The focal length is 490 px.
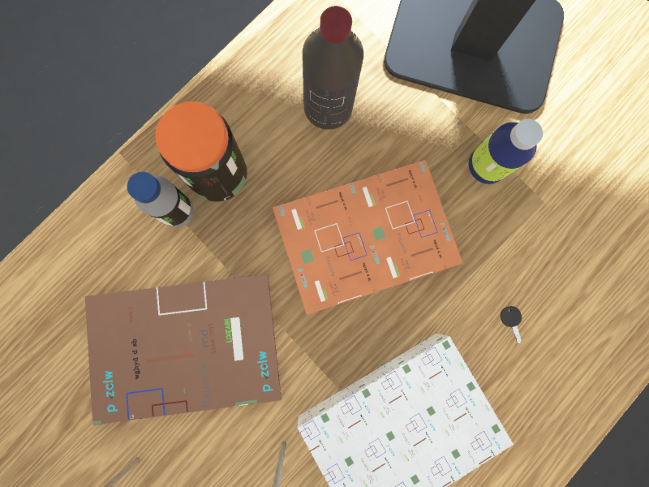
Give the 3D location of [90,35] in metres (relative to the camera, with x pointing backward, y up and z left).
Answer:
(-1.335, 0.572, 0.643)

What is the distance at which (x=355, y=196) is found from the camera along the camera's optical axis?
609 mm

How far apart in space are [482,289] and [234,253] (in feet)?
1.041

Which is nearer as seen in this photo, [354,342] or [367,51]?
[354,342]

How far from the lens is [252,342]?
59.0cm

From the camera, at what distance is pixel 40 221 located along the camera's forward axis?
49.87 inches

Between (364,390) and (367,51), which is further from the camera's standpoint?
(367,51)

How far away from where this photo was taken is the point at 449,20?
65.1 centimetres

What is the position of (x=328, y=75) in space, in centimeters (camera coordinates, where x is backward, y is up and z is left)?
(-49.6, 17.2, -0.5)

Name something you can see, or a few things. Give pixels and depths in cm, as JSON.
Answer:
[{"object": "book", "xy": [366, 236], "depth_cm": 60.2}, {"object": "jar", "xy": [201, 150], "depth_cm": 47.9}, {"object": "key", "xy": [512, 320], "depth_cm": 61.2}, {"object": "bottle", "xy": [160, 199], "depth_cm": 51.0}]

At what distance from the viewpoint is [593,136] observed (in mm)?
649

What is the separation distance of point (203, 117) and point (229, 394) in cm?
32.2

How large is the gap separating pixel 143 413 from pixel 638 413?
1248 mm

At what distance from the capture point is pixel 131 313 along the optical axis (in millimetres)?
590

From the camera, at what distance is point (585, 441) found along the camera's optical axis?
1.966 ft

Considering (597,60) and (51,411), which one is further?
(597,60)

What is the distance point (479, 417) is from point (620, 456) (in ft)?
3.183

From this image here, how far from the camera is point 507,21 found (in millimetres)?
561
